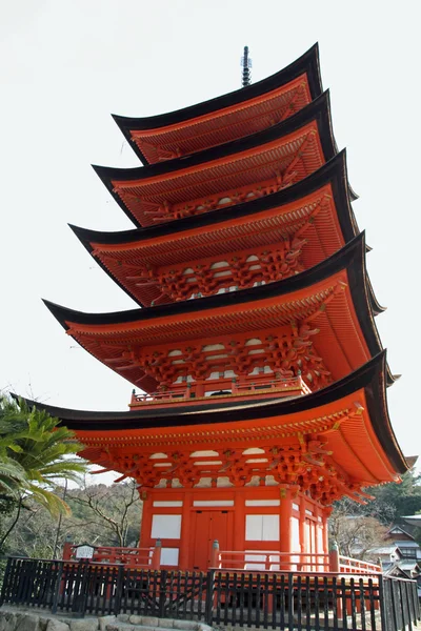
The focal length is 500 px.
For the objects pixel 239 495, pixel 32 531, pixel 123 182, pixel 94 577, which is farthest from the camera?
pixel 32 531

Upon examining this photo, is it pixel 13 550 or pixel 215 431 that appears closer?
pixel 215 431

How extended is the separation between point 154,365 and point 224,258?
4207 mm

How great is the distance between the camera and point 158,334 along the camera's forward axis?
15.2m

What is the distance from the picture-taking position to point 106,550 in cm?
1244

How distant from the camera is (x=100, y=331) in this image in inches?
608

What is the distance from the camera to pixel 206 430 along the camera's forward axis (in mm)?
11930

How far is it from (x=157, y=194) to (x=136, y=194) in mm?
861

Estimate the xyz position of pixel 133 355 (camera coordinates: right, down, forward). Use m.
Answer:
(-2.49, 1.30, 15.97)

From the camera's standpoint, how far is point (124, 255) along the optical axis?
17375 mm

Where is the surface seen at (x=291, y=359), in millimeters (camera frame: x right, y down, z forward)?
(2232, 1211, 13766)

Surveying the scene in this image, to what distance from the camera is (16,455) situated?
39.2 ft

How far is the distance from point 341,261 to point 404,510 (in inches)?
2007

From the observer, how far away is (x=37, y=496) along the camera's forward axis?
1205 centimetres

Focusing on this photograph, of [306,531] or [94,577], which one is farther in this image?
[306,531]

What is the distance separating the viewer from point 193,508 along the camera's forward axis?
13.0 m

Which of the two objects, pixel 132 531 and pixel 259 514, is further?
pixel 132 531

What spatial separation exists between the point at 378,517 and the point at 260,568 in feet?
148

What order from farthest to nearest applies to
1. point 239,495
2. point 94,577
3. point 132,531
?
point 132,531
point 239,495
point 94,577

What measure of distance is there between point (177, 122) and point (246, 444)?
13154 mm

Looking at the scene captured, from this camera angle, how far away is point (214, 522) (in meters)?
12.6

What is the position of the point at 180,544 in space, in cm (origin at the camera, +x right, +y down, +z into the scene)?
(-77, 588, 1275)

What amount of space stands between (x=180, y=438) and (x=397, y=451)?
5.57 metres
